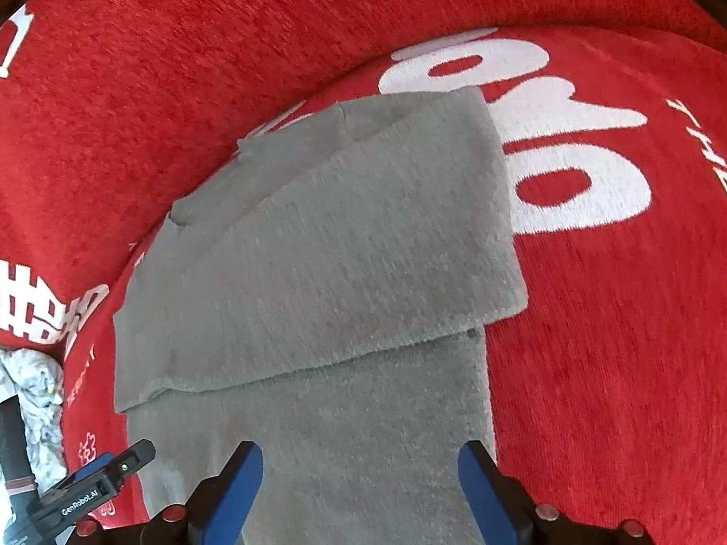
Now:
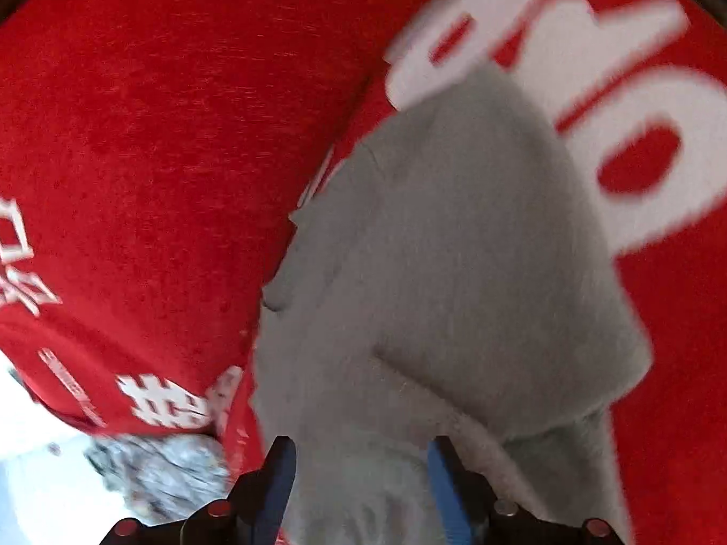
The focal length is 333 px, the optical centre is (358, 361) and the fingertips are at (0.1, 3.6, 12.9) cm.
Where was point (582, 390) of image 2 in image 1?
[470, 308]
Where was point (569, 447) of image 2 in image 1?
[448, 358]
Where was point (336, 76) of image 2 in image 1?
[353, 49]
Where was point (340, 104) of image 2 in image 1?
[336, 71]
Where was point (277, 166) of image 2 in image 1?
[257, 94]
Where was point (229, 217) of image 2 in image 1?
[190, 119]
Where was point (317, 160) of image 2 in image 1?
[286, 106]
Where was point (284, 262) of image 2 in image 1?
[209, 181]
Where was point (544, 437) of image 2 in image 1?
[428, 347]
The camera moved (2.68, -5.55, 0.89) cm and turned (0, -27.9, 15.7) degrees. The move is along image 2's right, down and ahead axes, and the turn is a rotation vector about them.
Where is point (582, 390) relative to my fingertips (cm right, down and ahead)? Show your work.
In image 1: (470, 308)
Lens distortion: too large to triangulate
Estimated depth ≈ 11.1 cm
Right of the camera ≈ 9.0 cm
Down from the camera ≈ 1.2 cm
From the fingertips = (right, down, depth) - fingertips = (9.0, 1.2, 11.1) - (0.1, 3.6, 12.9) = (8.9, -2.4, -1.8) cm
Is that point where the fingertips would close? no
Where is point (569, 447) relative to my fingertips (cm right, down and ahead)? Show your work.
In image 1: (448, 358)
Lens distortion: too large to triangulate
Estimated depth ≈ 11.7 cm
Right of the camera ≈ 9.0 cm
Down from the camera ≈ 3.7 cm
From the fingertips = (right, down, depth) - fingertips = (9.0, 3.7, 11.7) - (0.1, 3.6, 12.9) = (8.9, 0.1, -1.2) cm
Is that point where the fingertips would close? no
